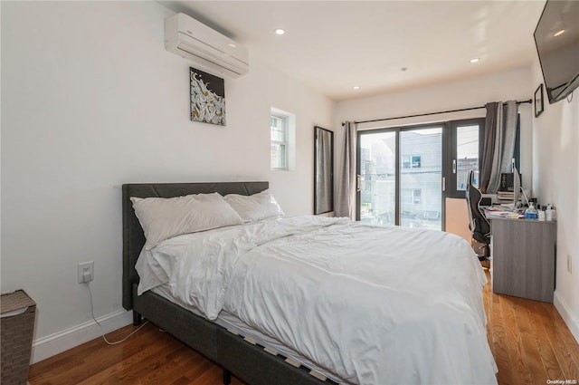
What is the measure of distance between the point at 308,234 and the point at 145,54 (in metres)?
2.00

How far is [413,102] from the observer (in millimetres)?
4500

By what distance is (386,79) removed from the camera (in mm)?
4086

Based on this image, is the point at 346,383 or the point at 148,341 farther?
the point at 148,341

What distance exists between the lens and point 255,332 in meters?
1.37

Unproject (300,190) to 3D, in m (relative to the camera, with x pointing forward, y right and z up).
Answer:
(4.38, 0.18, 0.03)

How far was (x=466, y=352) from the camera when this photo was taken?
865 millimetres

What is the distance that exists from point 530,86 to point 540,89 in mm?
725

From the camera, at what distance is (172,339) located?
2.01m

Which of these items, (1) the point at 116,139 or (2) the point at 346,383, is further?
(1) the point at 116,139

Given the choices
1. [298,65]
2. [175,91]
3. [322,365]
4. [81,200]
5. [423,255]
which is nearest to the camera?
[322,365]

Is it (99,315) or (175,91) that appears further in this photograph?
(175,91)

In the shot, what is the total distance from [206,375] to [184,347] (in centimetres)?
38

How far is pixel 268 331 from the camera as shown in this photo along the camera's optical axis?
1244mm

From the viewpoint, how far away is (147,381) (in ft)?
5.16

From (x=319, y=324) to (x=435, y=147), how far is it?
427 cm

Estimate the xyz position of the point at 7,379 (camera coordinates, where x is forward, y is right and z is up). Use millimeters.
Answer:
(1376, -1406, -930)

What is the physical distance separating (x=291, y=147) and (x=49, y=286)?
3.17 metres

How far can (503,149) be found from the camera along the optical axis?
148 inches

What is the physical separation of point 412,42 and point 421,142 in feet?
6.58

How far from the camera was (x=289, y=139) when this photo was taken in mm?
4234

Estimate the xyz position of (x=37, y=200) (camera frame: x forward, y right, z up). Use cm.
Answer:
(176, -161, -5)

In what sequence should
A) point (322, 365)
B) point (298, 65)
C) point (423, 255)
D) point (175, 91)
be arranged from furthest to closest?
point (298, 65) → point (175, 91) → point (423, 255) → point (322, 365)
